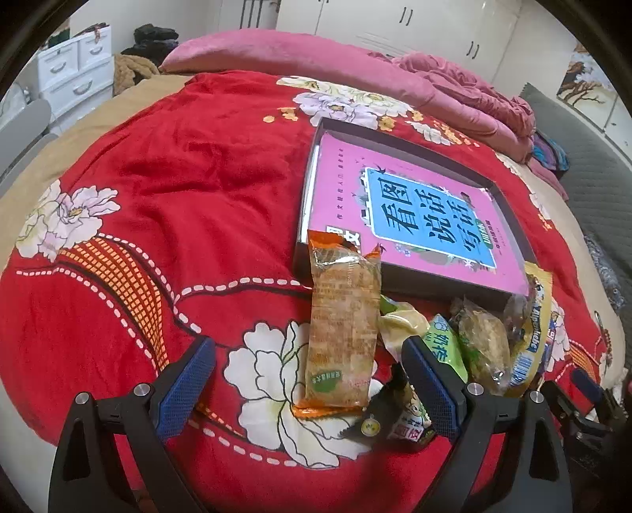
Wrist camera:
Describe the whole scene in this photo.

A bed is covered with a red blanket with large white flowers, and several packaged snacks lie on it beside a purple and blue box in a dark tray. Black gripper jaws with blue pads reach in from the bottom of the view. Behind the bed are a white chest of drawers and white cupboards.

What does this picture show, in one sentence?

Black gripper jaws with blue pads are held over a bed where snack packets and a box with Chinese writing rest on bright bedding.

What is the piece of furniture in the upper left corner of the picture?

A white chest of drawers

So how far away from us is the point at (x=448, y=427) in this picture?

approx. 5.8 cm

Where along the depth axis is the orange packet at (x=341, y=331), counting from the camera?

approx. 12.3 cm

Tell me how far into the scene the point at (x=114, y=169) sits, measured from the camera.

approx. 19.3 cm

